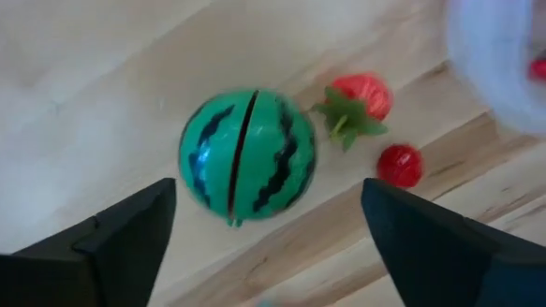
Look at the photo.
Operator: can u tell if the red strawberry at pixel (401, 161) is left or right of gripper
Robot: Right, I think.
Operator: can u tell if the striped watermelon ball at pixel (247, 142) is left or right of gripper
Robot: Left, I think.
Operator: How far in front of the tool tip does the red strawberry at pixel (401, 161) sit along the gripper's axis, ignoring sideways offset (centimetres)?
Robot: Close to 6.2 centimetres.
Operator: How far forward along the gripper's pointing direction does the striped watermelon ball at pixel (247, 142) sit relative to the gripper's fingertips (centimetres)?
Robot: 1.3 centimetres.
